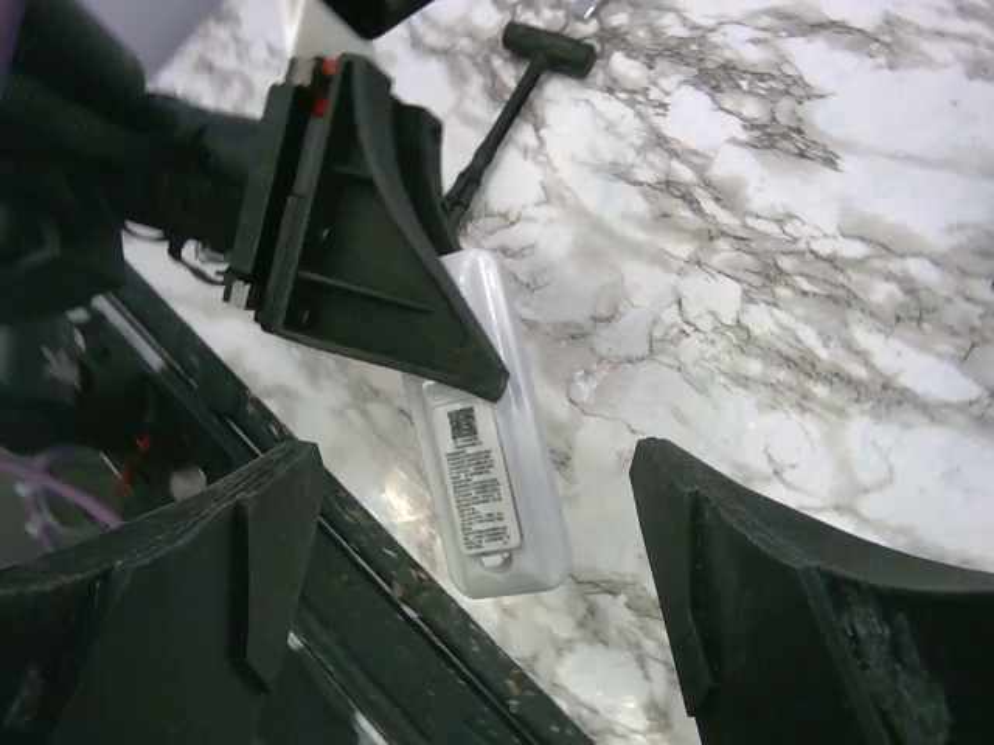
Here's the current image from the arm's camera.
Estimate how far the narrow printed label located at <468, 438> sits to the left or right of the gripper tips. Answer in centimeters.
0.6 centimetres left.
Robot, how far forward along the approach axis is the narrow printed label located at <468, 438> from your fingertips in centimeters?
4.5 centimetres.
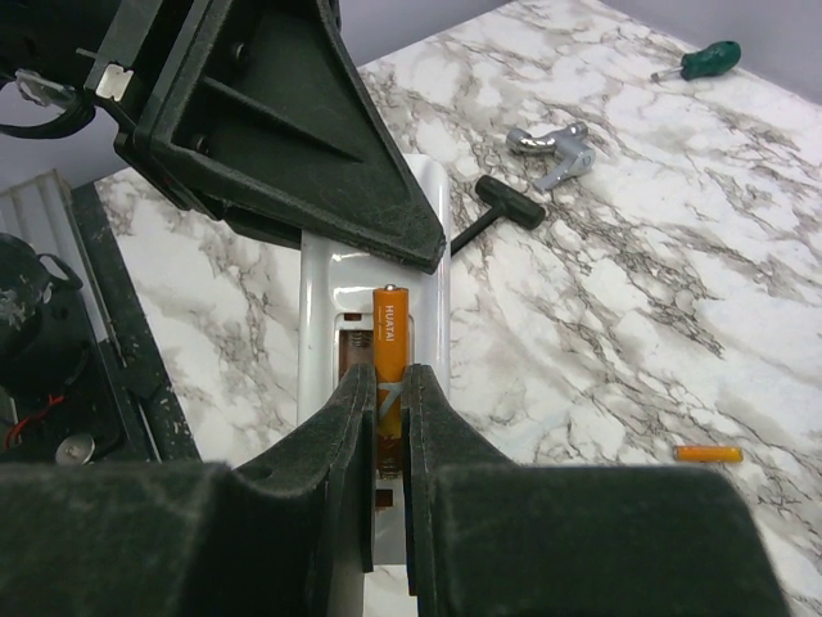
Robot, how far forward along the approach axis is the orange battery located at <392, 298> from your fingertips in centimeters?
1.1 centimetres.
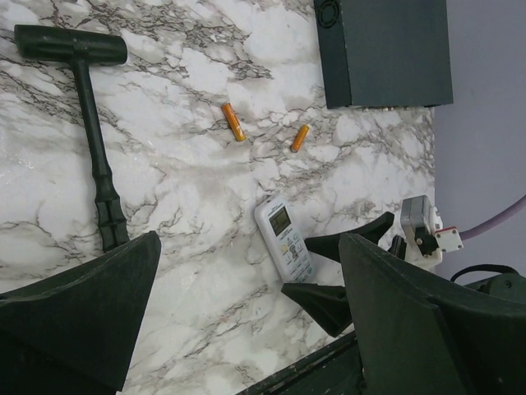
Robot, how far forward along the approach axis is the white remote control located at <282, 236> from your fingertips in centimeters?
13.8 centimetres.
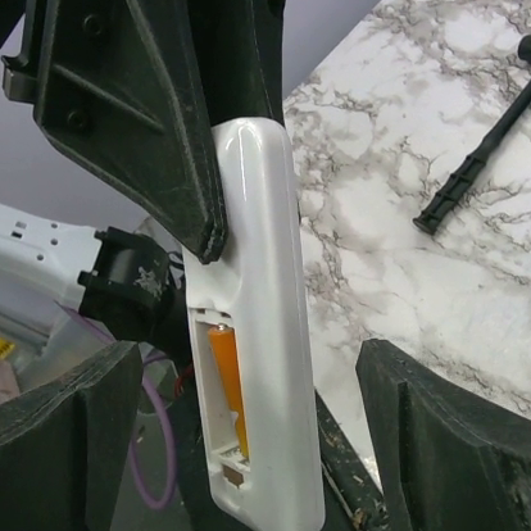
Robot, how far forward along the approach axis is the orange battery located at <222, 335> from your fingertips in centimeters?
0.6 centimetres.
